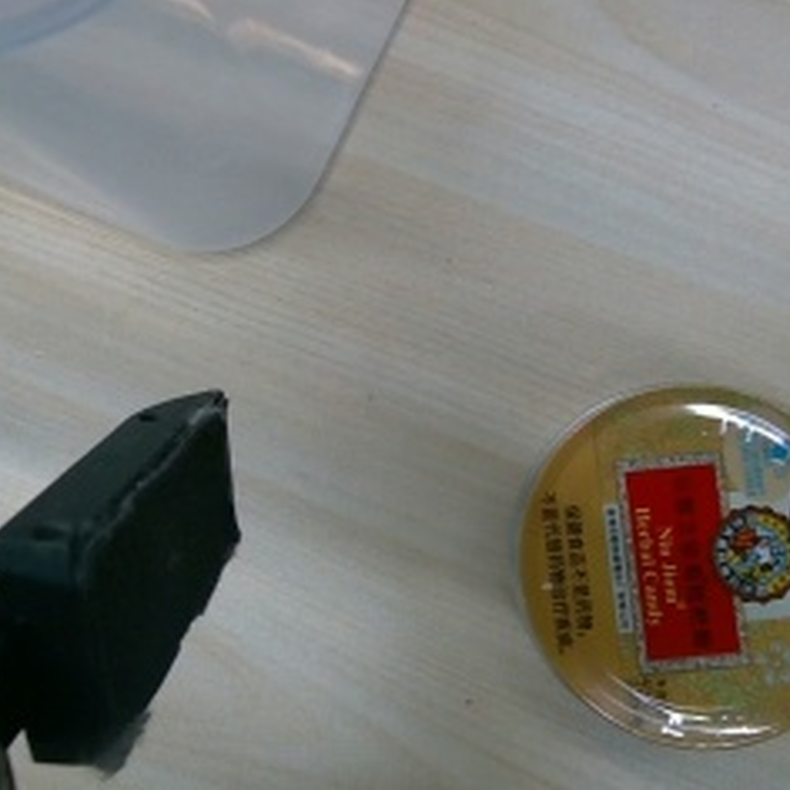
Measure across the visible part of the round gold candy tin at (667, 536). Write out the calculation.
Real size ≈ 7.0 cm
Endpoints: (630, 396), (724, 745)
Size in the image = sqrt((724 - 630)^2 + (745 - 396)^2) = 361 px
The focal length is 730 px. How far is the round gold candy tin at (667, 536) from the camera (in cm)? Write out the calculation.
Distance from the camera = focal length * real size / size in the image = 730 * 7.0 / 361 = 14.2 cm
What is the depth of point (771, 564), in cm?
14.3
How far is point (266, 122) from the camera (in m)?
0.182
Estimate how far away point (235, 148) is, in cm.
18.2
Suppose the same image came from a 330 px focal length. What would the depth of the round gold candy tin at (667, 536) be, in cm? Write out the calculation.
Distance from the camera = focal length * real size / size in the image = 330 * 7.0 / 361 = 6.4 cm
